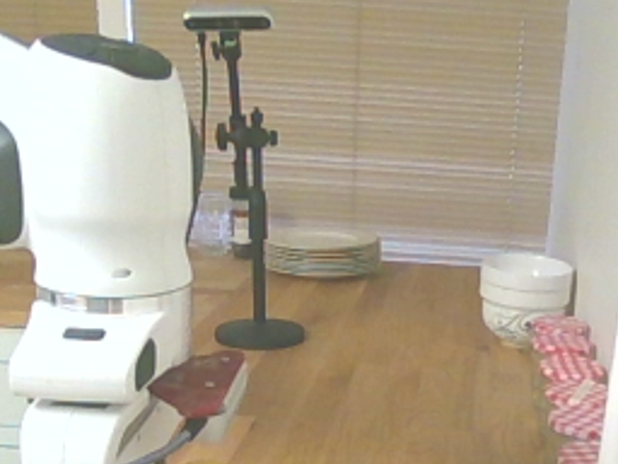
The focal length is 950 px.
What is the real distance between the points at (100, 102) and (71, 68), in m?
0.022
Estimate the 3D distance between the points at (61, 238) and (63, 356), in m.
0.067
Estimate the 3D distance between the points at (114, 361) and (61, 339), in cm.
3.5
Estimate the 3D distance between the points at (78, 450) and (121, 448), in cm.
4.7
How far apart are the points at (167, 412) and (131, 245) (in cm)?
14.6
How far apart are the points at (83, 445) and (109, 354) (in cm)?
4.9
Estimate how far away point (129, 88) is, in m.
0.480
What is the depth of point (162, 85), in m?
0.495
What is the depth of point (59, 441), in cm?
47.9
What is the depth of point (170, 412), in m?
0.623
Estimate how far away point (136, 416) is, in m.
0.557
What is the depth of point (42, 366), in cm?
47.8
